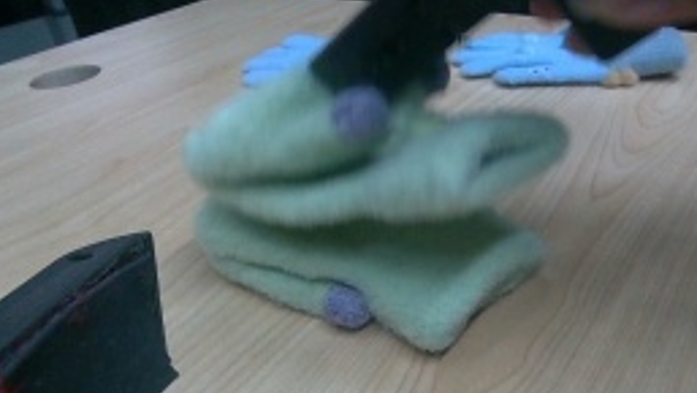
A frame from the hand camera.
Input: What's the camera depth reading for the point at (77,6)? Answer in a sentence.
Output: Its depth is about 168.5 centimeters.
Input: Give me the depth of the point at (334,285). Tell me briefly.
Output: Close to 18.8 centimeters.
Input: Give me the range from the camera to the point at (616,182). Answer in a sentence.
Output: I'd estimate 24.5 centimeters.
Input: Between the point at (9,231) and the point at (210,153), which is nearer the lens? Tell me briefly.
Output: the point at (210,153)
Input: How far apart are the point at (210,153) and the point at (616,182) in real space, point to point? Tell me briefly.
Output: roughly 16.9 centimeters
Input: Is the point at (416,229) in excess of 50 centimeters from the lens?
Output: No.
